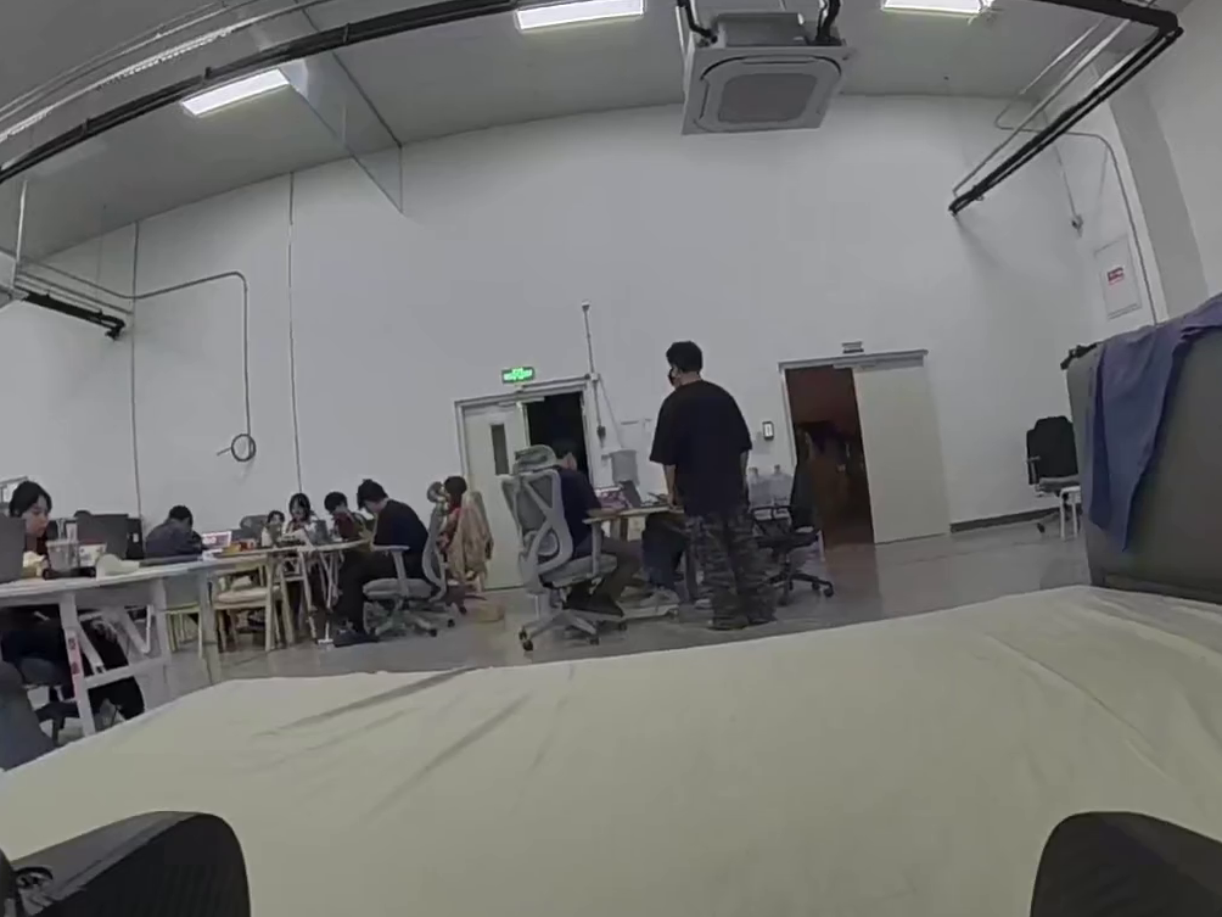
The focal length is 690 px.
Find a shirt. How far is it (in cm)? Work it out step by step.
Location: (700, 439)
Edge pixels: (693, 511), (708, 383)
Span in the image = √((708 - 693)² + (511 - 383)²) = 129 px
Real span ≈ 72.7 cm
Depth = focal length · real span / span in the image = 690 · 72.7 / 129 = 388.9 cm
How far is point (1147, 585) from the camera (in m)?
1.109
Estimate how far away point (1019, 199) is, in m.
7.310
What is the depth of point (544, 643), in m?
4.155
